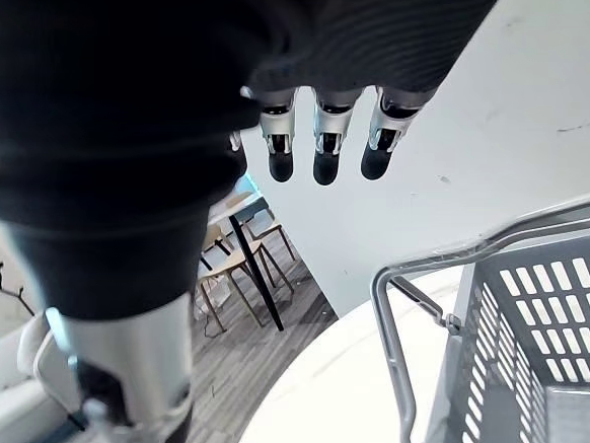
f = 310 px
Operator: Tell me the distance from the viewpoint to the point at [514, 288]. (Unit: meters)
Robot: 0.305
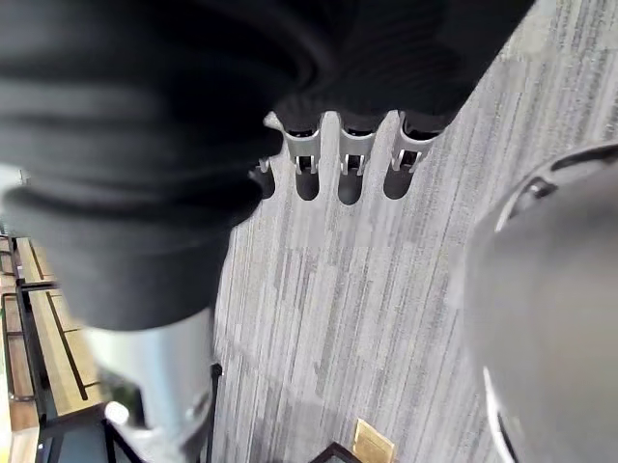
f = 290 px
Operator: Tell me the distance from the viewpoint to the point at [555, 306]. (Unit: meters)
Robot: 0.130
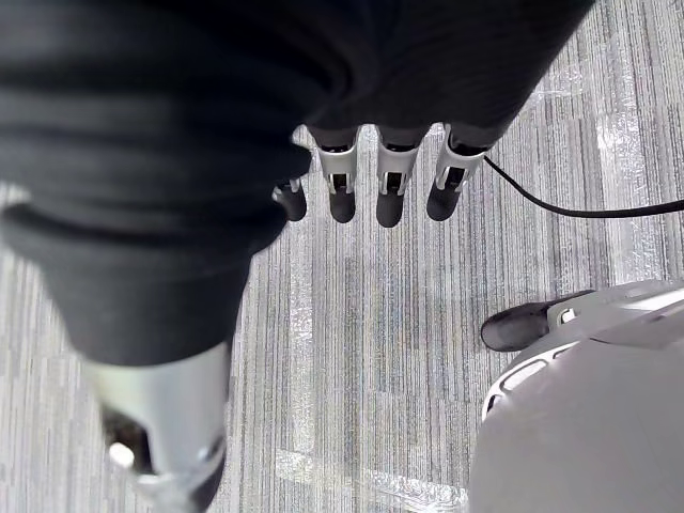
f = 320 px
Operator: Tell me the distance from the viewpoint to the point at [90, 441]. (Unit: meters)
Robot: 0.889
